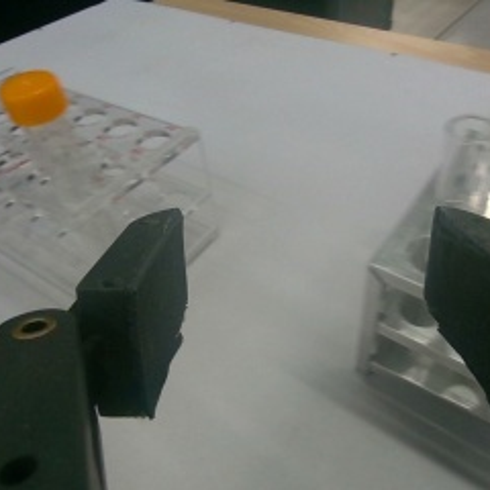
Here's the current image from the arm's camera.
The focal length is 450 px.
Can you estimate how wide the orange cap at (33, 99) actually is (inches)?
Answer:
0.8 inches.
